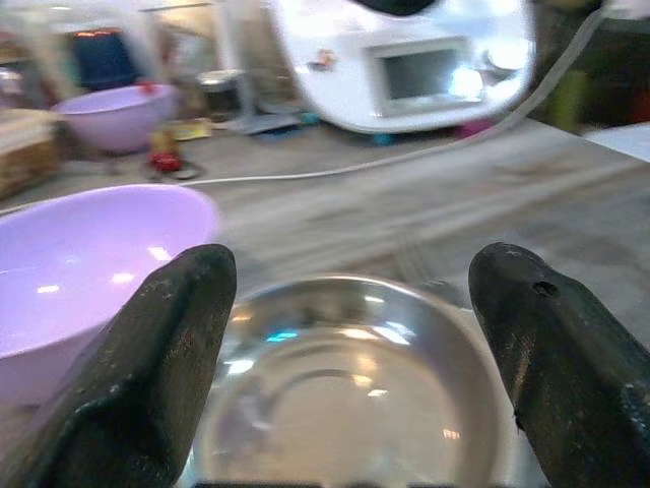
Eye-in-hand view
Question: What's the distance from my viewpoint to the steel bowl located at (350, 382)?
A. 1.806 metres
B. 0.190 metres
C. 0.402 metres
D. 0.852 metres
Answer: B

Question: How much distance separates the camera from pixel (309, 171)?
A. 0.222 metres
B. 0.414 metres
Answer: B

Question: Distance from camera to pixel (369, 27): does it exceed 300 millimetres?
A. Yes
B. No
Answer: A

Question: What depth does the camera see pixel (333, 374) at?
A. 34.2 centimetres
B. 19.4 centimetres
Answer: B

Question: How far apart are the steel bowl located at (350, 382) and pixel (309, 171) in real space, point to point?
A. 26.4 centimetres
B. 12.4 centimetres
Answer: A

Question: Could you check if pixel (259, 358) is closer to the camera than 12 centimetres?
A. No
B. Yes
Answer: A

